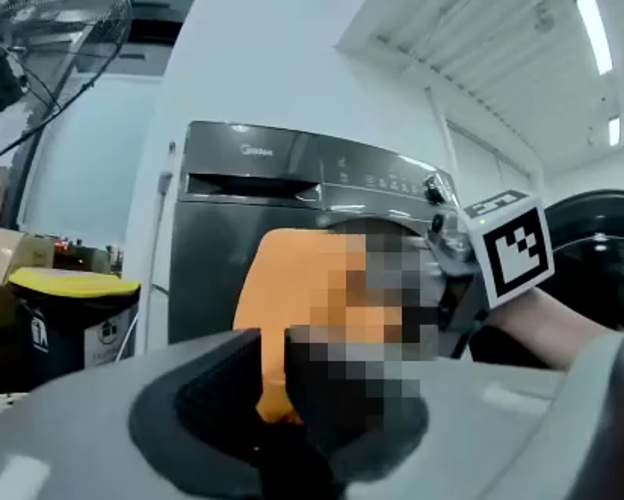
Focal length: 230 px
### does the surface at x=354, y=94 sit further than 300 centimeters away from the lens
No.

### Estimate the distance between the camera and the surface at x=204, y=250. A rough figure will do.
26 centimeters.

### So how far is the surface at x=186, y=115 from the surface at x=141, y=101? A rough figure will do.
63 centimeters.

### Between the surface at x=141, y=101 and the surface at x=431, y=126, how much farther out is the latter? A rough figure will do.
81 centimeters.

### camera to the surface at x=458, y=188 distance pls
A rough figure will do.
186 centimeters.

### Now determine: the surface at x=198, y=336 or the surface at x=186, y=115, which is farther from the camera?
The surface at x=186, y=115.

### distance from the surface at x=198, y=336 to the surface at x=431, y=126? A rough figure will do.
240 centimeters.

